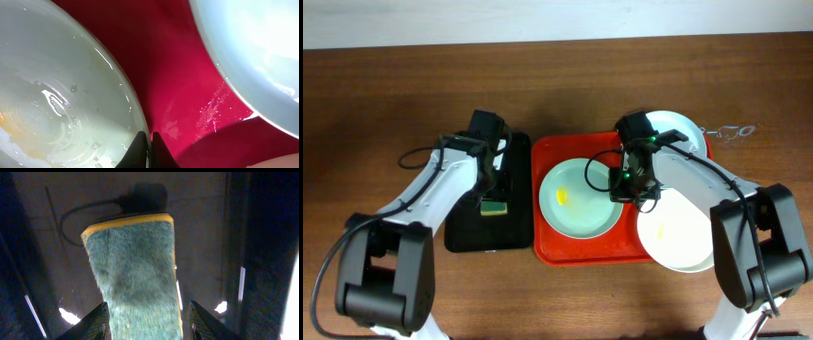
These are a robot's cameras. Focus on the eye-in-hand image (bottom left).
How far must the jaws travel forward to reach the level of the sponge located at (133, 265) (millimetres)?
About 9 mm.
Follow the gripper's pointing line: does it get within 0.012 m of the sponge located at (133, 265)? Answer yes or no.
No.
